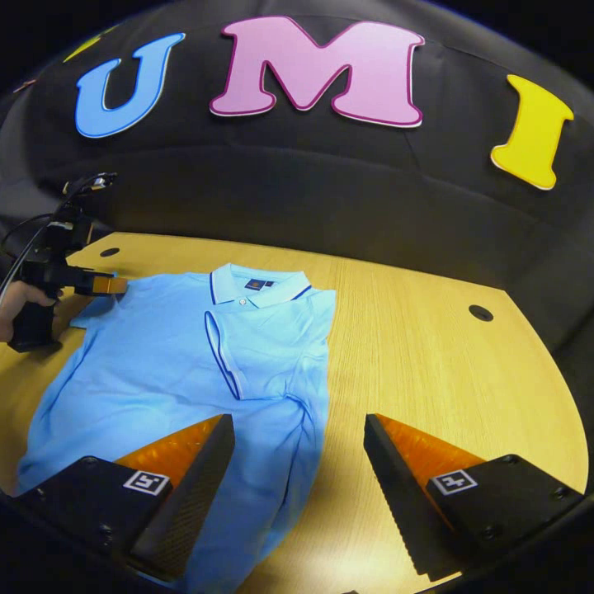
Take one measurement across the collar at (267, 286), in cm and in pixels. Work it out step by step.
Actual size ≈ 16.6 cm
Opposite edges: (210, 282), (308, 290)
Size in pixels = √((308 - 210)² + (290 - 282)²) = 98 px
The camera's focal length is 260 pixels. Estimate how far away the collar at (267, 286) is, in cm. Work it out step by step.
Distance from the camera = focal length · actual size / size in pixels = 260 · 16.6 / 98 = 44.0 cm
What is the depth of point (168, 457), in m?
0.086
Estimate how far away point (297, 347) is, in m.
0.322
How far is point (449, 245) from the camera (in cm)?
47.3
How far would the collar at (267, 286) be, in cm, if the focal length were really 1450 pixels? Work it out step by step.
Distance from the camera = focal length · actual size / size in pixels = 1450 · 16.6 / 98 = 245.6 cm
